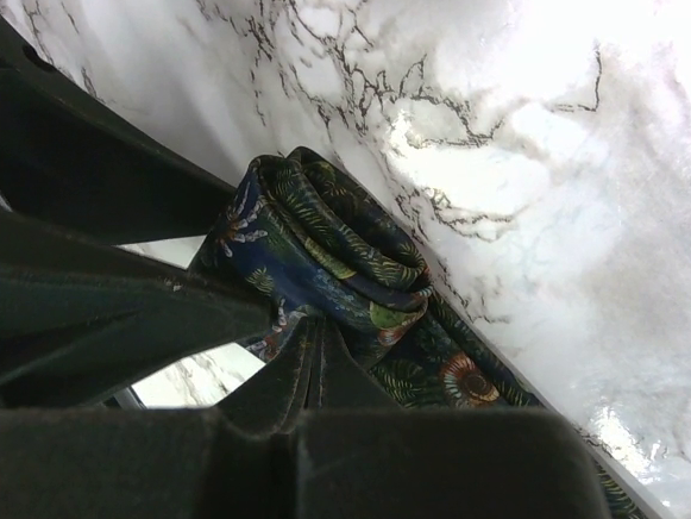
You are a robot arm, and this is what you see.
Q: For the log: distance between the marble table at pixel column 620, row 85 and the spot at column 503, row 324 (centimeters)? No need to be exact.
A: About 7cm, straight-line.
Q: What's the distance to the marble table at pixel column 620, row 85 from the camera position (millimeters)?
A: Approximately 115mm.
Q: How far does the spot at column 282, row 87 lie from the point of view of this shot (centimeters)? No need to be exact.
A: Looks like 16cm.
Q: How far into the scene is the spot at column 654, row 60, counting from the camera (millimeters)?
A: Its depth is about 111mm.
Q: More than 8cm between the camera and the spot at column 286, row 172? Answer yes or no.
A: yes
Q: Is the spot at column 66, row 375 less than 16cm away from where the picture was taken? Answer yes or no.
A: yes
